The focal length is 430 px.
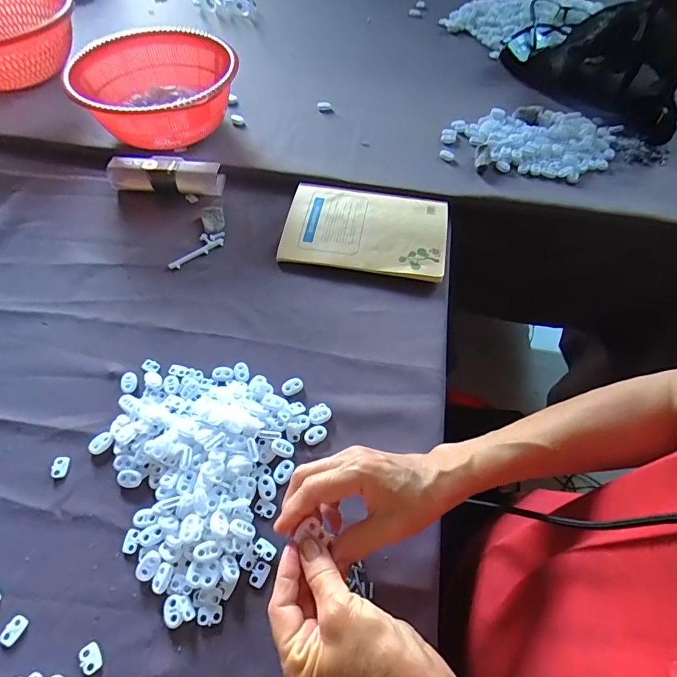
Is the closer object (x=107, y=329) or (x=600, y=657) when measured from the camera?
(x=600, y=657)

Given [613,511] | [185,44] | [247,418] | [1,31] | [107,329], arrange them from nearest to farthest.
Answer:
1. [613,511]
2. [247,418]
3. [107,329]
4. [185,44]
5. [1,31]

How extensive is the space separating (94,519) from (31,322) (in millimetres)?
254

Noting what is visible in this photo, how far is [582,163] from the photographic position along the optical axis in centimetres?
63.2

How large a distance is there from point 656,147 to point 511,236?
285 millimetres

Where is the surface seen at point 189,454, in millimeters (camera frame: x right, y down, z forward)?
(-137, 107, 391)

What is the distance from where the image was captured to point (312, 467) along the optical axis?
32.2 cm

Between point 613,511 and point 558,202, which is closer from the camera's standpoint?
point 613,511

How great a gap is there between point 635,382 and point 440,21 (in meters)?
0.929

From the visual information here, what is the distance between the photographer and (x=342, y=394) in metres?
0.444

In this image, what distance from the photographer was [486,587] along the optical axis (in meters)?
0.362

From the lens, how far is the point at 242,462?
384mm

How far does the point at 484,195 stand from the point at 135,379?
0.508 m

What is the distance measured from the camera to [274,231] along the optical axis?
22.33 inches

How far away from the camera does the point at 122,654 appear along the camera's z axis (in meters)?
0.323

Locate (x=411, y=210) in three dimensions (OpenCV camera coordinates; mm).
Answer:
(97, -170, 567)

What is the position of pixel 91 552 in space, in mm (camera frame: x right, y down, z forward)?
(-210, 182, 361)

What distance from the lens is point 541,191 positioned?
1.977 feet

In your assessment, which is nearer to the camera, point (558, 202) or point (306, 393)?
point (306, 393)

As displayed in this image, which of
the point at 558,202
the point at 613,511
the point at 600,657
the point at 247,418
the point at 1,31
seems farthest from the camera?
the point at 1,31

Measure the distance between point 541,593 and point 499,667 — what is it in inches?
2.43

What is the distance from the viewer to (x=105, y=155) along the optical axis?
0.648 metres

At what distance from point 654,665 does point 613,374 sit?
0.673 m
